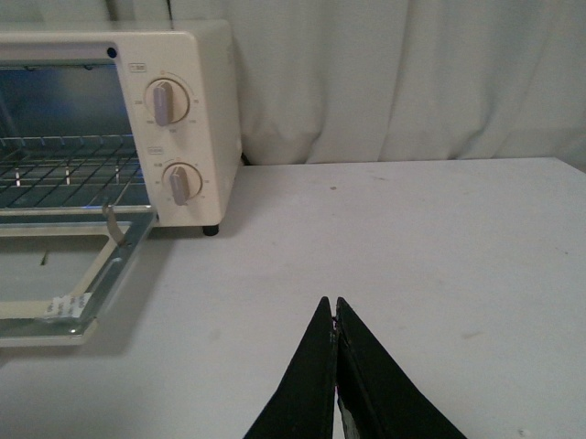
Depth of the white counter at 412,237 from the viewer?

About 39.9 cm

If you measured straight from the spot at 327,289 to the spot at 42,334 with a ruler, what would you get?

About 21.5 cm

